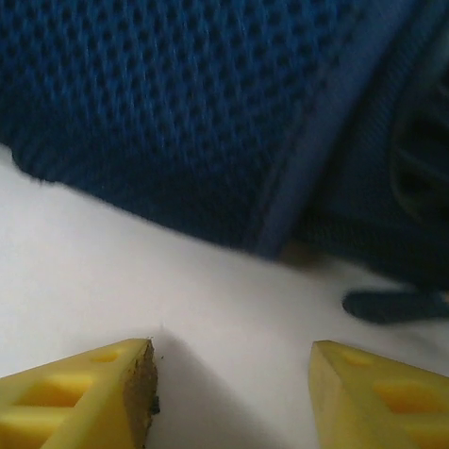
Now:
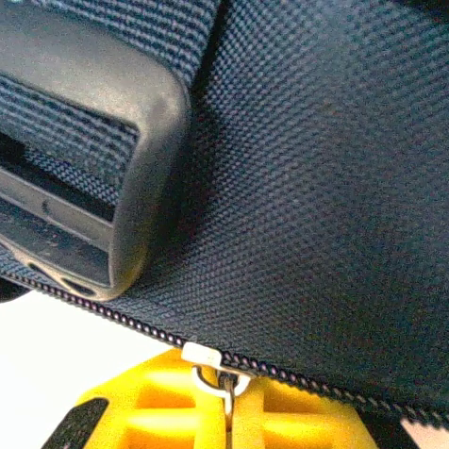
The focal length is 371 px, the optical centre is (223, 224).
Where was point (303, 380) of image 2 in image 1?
on the gripper
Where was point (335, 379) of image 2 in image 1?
on the gripper
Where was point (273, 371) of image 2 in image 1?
on the gripper
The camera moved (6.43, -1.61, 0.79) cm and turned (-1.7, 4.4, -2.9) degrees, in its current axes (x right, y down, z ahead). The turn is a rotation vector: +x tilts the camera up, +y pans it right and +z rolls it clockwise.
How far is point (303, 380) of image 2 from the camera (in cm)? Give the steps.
Match in image 1: it moves with the camera, so can't triangulate
Depth ≈ 6.2 cm
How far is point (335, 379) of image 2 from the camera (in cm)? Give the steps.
Match in image 1: it moves with the camera, so can't triangulate
Depth ≈ 6.0 cm
